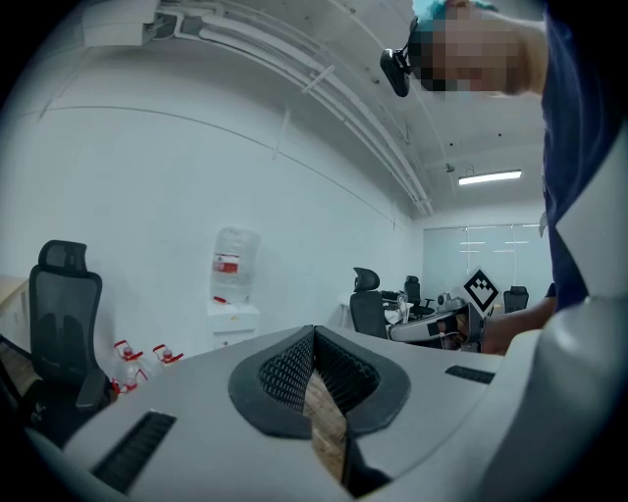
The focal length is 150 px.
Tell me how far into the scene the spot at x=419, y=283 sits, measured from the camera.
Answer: 3.10 m.
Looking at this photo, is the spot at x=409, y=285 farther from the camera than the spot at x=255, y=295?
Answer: Yes.
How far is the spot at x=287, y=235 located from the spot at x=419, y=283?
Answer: 3.44 m.
